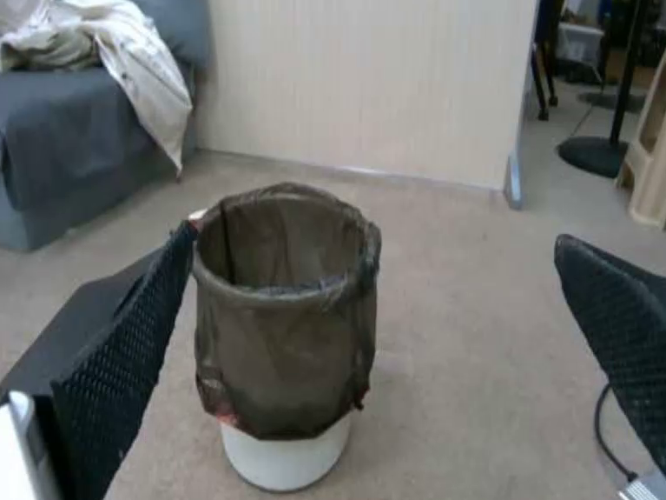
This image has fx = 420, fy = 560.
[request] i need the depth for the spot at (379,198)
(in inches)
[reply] 53.1 inches
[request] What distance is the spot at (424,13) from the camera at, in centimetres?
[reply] 133.9 centimetres
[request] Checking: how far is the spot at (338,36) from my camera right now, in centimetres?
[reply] 141.9 centimetres
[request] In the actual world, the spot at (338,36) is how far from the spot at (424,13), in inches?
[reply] 11.2 inches
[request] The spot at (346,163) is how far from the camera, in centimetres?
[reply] 154.9 centimetres
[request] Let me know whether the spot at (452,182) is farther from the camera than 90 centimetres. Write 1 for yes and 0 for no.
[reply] 1
